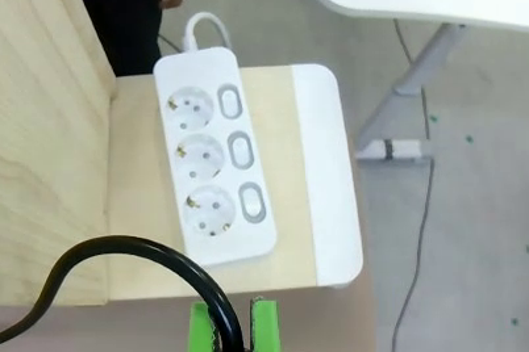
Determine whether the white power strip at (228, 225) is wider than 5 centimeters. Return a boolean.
true

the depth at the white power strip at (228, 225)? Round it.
It's 35 centimeters away.

